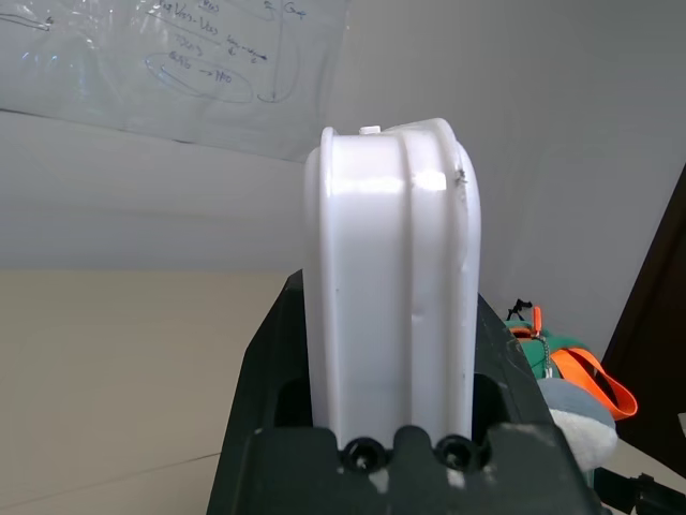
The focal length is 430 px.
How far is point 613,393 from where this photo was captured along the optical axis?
359mm

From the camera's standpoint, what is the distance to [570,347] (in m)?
0.37

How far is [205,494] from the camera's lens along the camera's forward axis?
1.360ft

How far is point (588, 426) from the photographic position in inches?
11.11
